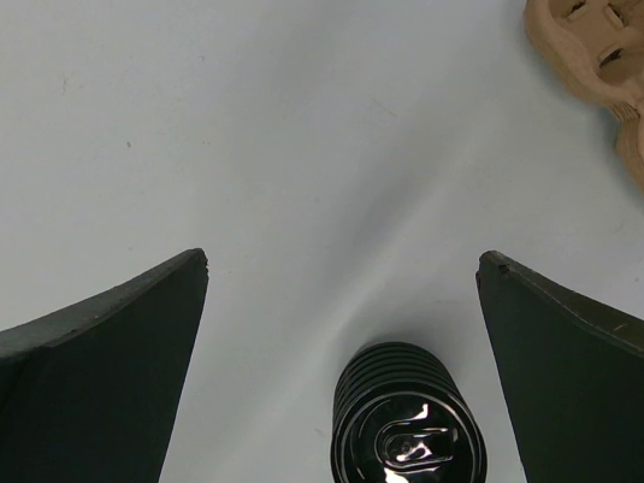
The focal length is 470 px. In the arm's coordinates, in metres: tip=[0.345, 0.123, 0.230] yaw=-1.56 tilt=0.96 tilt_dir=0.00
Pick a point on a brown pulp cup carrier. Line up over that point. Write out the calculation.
Brown pulp cup carrier: pixel (619, 13)
Going straight down, the gripper lands at: (340, 248)
Error right in the image: about 0.207 m
Error up in the image: about 0.172 m
Image right, in the arm's axes = (cos(yaw), sin(yaw)) = (cos(-1.56), sin(-1.56)) = (0.011, -1.000)
Image up, in the arm's axes = (-sin(yaw), cos(yaw)) = (1.000, 0.011)
Move = error right * image right + error up * image up = 0.207 * (0.011, -1.000) + 0.172 * (1.000, 0.011) = (0.174, -0.205) m
Target = tip + move = (0.345, 0.123) + (0.174, -0.205) = (0.519, -0.082) m
Distance to move = sqrt(0.174^2 + (-0.205)^2) = 0.269 m
Lined up already (within 0.02 m)? 0.269 >= 0.02, so no
